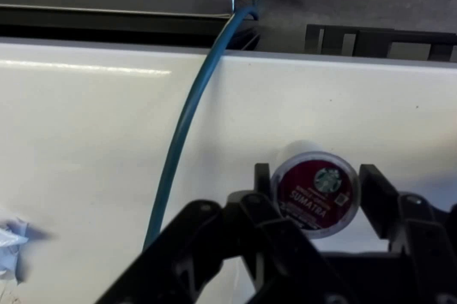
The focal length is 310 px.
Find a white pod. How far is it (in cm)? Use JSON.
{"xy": [317, 193], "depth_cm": 16.2}
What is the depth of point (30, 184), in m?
0.269
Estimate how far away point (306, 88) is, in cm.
22.5
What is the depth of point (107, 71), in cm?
22.9
